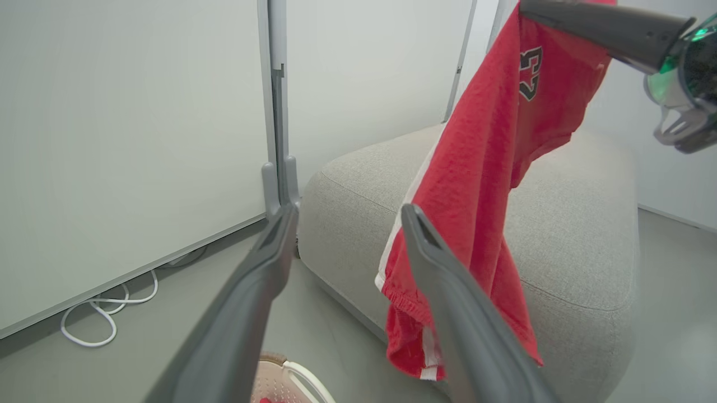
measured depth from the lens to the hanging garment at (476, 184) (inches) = 6.6
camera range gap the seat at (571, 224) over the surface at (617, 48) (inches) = 10.3
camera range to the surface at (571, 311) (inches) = 11.7
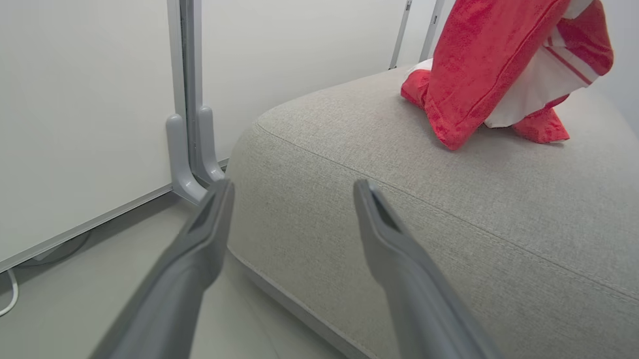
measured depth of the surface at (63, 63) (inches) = 17.3
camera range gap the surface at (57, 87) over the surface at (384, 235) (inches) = 14.6
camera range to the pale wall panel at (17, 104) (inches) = 16.2
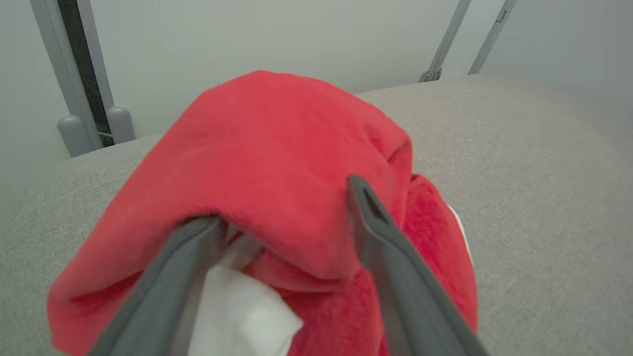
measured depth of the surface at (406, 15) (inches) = 32.2
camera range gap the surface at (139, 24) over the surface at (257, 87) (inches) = 12.3
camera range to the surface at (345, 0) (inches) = 26.0
